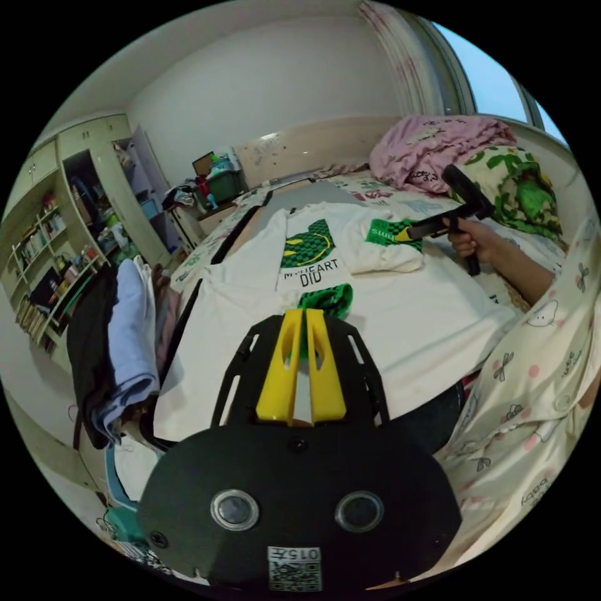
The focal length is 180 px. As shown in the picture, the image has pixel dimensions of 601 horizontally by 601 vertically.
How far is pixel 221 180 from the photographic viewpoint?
2153mm

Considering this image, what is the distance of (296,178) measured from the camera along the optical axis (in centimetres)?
224.9

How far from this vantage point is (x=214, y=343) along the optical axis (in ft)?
1.381

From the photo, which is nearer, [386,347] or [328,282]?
[386,347]

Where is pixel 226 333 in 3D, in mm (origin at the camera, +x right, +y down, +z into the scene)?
(-196, 69, 431)

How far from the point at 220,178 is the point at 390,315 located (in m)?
3.042

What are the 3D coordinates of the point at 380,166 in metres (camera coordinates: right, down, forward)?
(0.724, -1.310, 1.236)

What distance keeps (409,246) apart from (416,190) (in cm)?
96.5

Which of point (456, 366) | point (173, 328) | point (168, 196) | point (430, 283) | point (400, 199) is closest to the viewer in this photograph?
point (456, 366)

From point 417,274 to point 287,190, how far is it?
1958 mm

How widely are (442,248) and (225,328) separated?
2.344ft

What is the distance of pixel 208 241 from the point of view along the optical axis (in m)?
1.259

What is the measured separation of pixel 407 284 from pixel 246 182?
326.6 cm

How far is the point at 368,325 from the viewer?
1.134ft

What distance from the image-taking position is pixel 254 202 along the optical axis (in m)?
1.839

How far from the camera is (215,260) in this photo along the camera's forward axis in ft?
2.717

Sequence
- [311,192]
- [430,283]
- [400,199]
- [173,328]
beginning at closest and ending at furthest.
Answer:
[430,283], [173,328], [400,199], [311,192]

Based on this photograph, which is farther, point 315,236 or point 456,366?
point 315,236

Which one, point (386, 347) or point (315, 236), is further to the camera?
point (315, 236)

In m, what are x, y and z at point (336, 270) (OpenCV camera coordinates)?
(0.097, -0.104, 0.492)

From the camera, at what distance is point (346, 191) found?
1.150 metres

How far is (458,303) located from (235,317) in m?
0.565

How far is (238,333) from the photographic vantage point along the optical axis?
41.9 centimetres
